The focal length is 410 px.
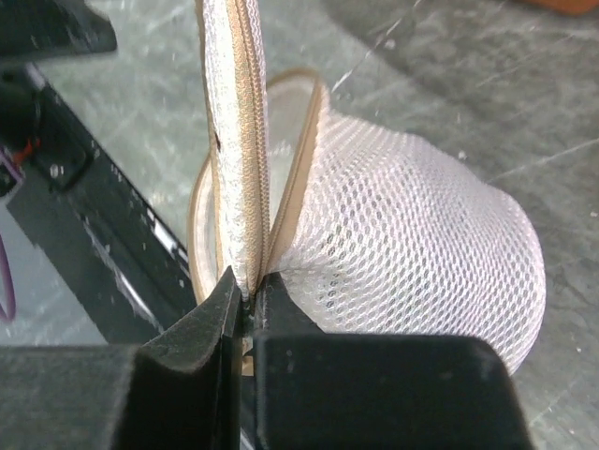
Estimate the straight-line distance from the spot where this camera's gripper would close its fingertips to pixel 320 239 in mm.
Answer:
27

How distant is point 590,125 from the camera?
308 millimetres

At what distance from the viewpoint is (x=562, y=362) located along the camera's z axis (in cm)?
29.8

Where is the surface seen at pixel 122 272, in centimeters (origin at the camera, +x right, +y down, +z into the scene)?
(-17.3, 4.6, 38.3)

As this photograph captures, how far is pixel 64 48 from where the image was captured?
0.157 m

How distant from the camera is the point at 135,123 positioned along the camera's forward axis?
0.400 metres

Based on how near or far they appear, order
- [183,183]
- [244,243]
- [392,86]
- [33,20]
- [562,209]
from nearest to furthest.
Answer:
[244,243], [33,20], [562,209], [392,86], [183,183]

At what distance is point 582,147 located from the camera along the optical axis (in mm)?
308

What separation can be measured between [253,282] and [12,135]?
0.411m

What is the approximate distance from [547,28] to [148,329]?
416mm

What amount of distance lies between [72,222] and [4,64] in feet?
0.935

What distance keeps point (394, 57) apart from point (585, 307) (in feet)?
0.778

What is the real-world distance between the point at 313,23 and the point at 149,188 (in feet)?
0.713

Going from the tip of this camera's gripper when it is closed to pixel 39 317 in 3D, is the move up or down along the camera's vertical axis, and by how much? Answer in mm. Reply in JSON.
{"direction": "down", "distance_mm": 78}

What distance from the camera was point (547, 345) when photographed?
301 mm

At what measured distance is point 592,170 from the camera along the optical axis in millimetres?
305

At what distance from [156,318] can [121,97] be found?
22.7cm

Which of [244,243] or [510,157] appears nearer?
[244,243]

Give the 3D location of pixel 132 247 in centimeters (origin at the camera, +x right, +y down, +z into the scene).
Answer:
(-16.3, 2.1, 38.5)

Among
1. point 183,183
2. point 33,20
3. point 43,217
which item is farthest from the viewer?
point 43,217

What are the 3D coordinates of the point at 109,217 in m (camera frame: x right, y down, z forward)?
(-0.191, -0.008, 0.394)

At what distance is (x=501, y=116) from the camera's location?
0.323 m

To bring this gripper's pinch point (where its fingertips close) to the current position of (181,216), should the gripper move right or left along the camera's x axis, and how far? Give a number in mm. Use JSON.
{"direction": "left", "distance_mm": 96}

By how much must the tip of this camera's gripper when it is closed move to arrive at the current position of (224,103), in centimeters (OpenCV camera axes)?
(-0.3, -4.9, -4.6)

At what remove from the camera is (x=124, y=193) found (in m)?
0.394

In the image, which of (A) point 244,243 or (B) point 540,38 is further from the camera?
(B) point 540,38

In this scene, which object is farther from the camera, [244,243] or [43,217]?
[43,217]
